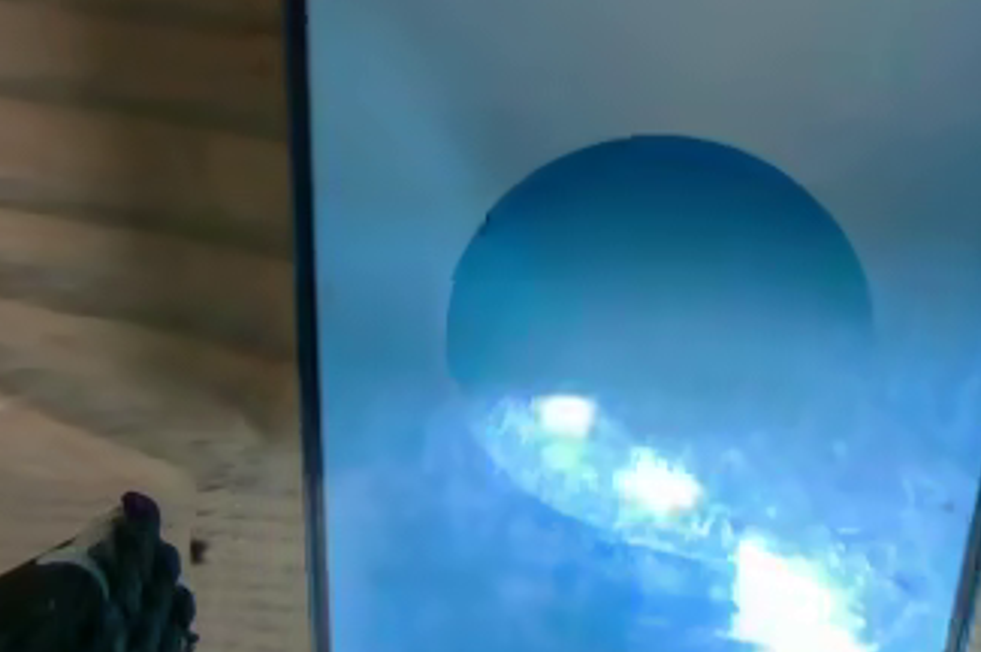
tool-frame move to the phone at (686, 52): 0.005 meters right, 0.048 meters up, 0.019 meters forward
